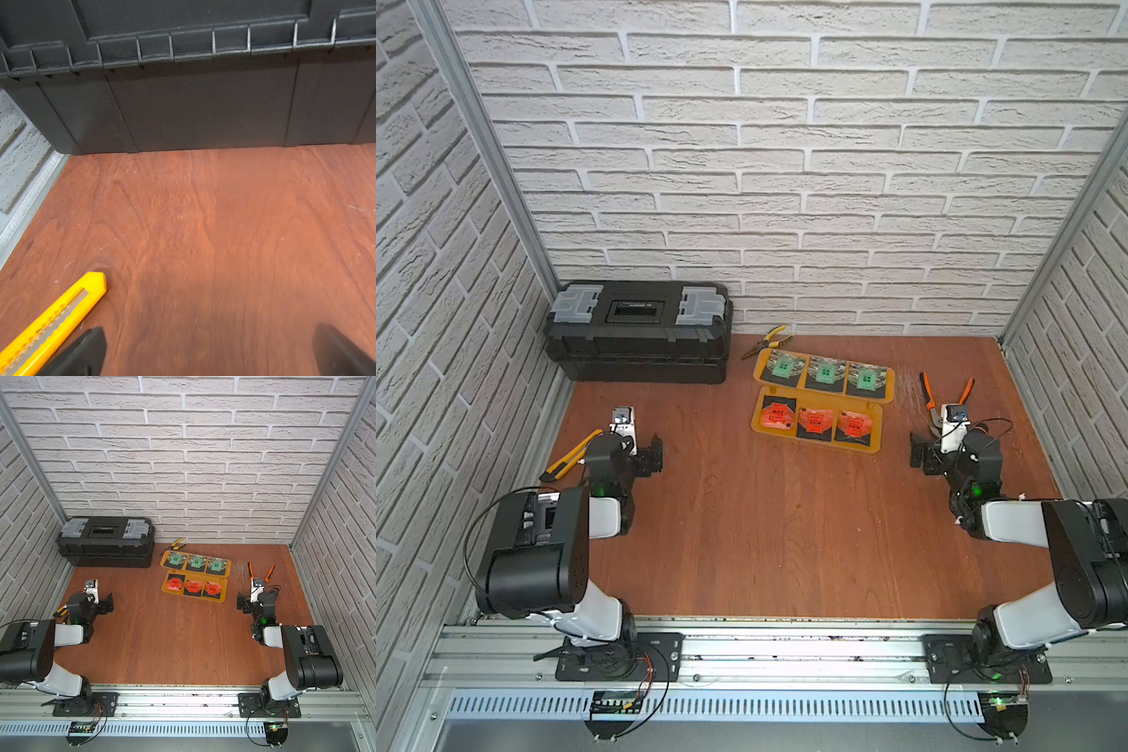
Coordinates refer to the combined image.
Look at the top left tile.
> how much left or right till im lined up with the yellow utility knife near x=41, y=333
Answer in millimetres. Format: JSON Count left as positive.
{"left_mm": 127}
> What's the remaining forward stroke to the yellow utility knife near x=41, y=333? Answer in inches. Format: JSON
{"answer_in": 1.9}
